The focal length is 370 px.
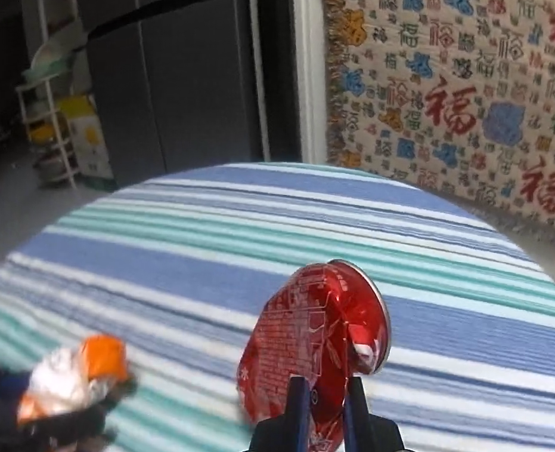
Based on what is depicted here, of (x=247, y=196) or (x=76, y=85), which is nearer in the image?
(x=247, y=196)

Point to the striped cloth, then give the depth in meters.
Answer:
(474, 394), 0.187 meters

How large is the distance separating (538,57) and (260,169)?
0.597 metres

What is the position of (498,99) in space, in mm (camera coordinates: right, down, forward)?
(446, -289, 638)

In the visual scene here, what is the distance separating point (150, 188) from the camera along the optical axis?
489 mm

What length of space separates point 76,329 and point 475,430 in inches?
12.19

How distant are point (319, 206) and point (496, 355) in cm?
24.4

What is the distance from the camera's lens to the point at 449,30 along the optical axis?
0.628 meters

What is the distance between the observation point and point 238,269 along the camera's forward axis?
31.7 centimetres

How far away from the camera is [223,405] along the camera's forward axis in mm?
203

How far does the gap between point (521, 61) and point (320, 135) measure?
52.6cm

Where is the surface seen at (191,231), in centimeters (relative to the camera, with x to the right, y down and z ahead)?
(-9.0, 0.4, 37.8)

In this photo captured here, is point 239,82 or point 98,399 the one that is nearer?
point 98,399

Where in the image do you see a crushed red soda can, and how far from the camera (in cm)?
[313,323], 11.6 cm

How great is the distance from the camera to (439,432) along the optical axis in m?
0.170

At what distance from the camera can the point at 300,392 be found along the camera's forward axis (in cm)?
9.2

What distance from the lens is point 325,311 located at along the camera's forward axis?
0.114 m

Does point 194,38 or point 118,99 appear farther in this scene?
point 118,99

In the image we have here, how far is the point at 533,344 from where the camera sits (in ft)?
0.698
